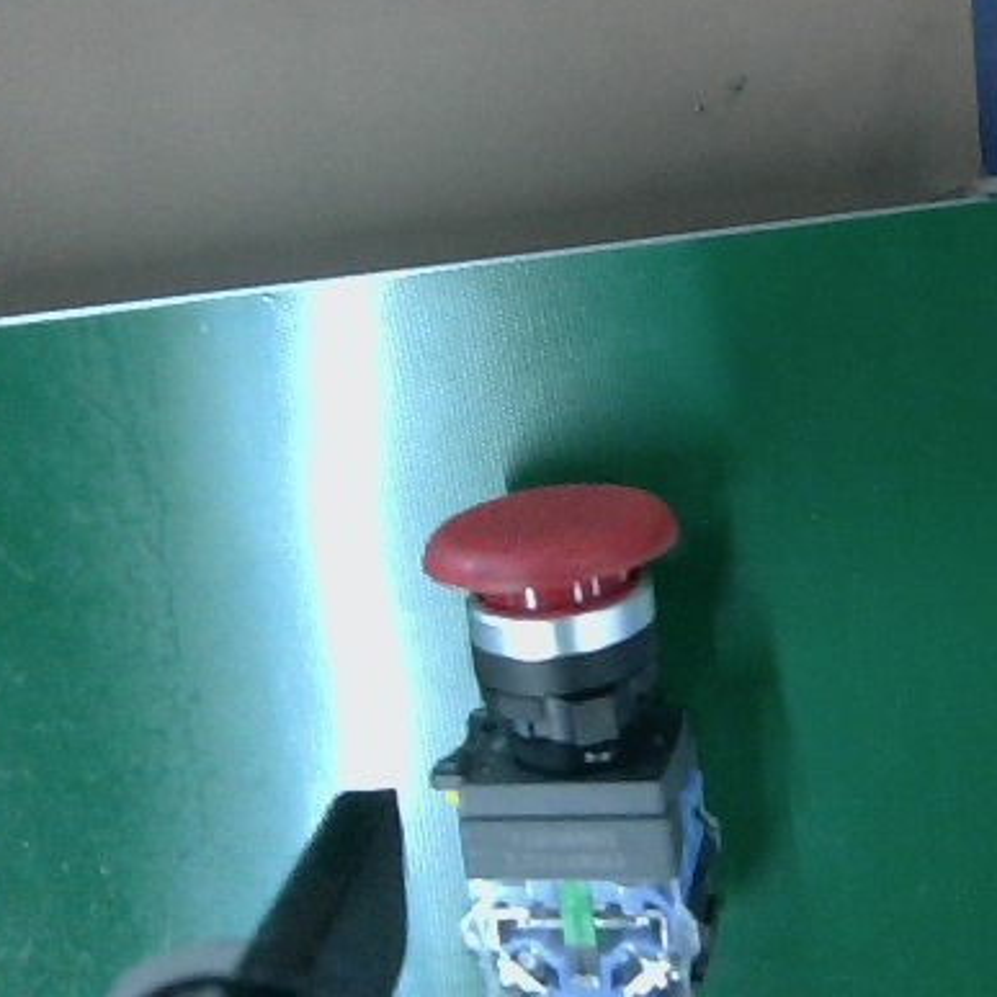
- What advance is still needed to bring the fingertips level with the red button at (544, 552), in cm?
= 2.3
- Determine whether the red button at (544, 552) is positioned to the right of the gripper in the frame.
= No.
